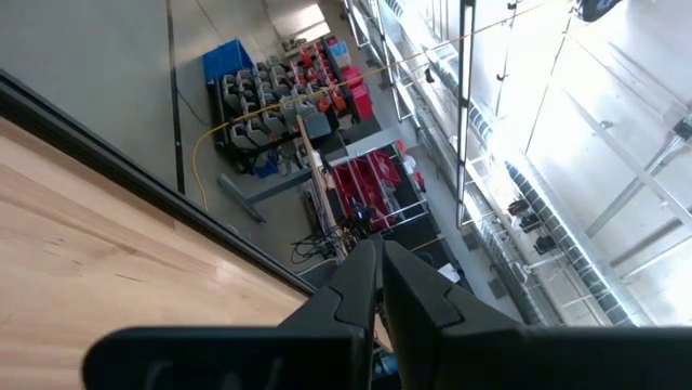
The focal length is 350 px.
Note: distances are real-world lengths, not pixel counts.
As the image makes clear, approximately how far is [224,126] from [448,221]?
136.92 inches

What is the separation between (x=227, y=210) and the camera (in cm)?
273.1

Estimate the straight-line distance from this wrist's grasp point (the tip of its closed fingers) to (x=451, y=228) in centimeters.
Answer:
530.0

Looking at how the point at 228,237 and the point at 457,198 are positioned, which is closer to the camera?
the point at 228,237

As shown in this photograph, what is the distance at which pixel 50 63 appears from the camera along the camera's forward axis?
5.085ft

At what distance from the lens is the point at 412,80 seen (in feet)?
17.39

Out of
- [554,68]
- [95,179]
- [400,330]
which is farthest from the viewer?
[554,68]

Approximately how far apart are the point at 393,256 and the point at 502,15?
12.782 feet

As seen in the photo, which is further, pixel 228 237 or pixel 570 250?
pixel 570 250

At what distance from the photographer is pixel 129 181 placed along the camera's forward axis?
0.34 m

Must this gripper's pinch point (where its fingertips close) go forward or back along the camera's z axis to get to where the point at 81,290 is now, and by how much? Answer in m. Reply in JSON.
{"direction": "forward", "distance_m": 0.140}

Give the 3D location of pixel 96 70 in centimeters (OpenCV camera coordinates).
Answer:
(-134.9, -68.1, 185.3)

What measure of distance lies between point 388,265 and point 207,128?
10.520 feet

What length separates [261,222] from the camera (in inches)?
131.98

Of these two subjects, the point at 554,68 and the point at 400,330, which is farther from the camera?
the point at 554,68

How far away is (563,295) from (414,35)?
12.706ft

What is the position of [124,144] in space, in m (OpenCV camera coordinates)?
(-1.178, -0.283, 1.827)

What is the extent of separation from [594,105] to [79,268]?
3.62 meters

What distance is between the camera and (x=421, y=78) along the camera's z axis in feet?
17.20

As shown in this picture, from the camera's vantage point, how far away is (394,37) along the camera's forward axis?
210.12 inches

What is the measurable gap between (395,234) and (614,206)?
286.3 cm

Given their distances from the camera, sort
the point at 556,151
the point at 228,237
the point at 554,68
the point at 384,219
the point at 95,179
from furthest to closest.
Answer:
the point at 384,219 > the point at 556,151 > the point at 554,68 > the point at 228,237 > the point at 95,179

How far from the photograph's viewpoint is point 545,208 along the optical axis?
3.95 m

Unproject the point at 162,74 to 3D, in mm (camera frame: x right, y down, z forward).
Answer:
(-1386, -924, 2588)

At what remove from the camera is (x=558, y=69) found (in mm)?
3138

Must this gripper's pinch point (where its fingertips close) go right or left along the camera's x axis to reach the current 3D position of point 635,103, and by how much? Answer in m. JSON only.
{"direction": "right", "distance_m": 2.122}

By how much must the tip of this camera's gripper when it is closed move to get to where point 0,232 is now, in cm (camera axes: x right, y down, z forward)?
(-22.5, 0.2, 10.5)
